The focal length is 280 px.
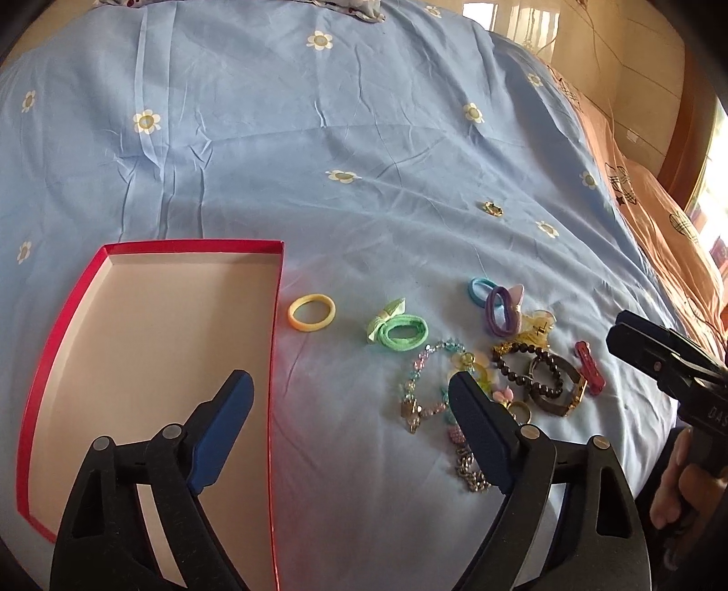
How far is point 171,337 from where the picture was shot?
191 millimetres

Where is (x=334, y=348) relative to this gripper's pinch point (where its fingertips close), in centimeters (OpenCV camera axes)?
(-1.2, 0.2, 7.7)

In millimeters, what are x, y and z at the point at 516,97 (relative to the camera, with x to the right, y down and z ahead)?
(405, -492, 463)

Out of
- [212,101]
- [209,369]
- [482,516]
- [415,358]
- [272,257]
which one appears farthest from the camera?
[212,101]

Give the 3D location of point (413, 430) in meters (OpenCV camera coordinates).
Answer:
(0.041, 0.085, 0.165)

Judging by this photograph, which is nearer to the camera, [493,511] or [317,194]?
[493,511]

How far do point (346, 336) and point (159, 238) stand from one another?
0.266 meters

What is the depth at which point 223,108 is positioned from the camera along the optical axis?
0.333 meters

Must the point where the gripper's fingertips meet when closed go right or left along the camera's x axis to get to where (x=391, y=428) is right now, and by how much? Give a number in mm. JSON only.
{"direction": "right", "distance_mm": 26}

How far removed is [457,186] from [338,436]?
1.296 ft

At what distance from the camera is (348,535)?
11.8cm

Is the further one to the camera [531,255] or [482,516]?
[531,255]

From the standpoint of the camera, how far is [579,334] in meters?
0.224

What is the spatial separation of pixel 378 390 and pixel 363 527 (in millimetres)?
94

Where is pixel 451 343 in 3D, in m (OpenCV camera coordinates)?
(0.082, 0.036, 0.216)

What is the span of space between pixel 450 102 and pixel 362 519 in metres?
0.622

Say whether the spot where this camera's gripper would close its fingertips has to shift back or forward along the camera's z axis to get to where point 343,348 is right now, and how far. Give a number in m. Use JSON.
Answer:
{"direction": "forward", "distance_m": 0.076}

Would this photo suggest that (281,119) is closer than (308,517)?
No

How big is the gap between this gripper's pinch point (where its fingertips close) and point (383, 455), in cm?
6.9

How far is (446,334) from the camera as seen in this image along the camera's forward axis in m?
0.222

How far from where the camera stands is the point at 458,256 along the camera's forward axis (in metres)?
0.276

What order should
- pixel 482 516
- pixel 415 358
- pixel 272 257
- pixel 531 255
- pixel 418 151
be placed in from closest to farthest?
1. pixel 482 516
2. pixel 415 358
3. pixel 272 257
4. pixel 531 255
5. pixel 418 151

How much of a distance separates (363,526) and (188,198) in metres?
0.398

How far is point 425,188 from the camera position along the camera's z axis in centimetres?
37.5

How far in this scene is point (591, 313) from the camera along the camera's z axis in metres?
0.246

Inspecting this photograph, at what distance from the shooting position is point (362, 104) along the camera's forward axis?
39.7 centimetres

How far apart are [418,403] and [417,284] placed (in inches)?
4.50
